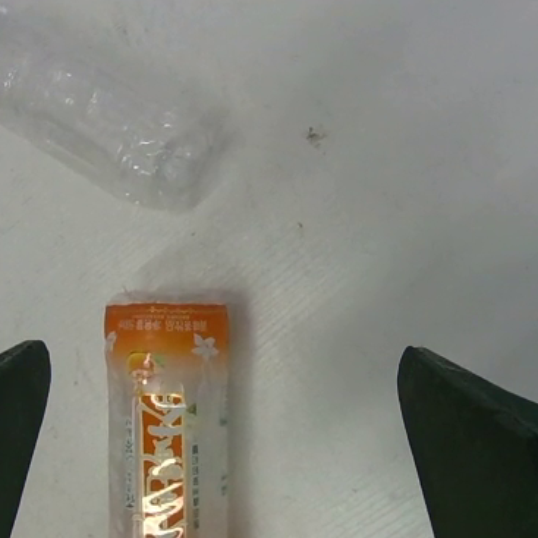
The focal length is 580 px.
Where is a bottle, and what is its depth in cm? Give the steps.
Position in the image: (141, 142)
Edge pixels: (31, 140), (78, 42)
Size in the image = sqrt((78 - 31)^2 + (140 - 42)^2) = 109 px
Real size: about 6.9 cm
Distance = focal length * real size / size in the image = 580 * 6.9 / 109 = 36.7 cm
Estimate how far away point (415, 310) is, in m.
0.309
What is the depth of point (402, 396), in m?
0.147
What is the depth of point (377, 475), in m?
0.311
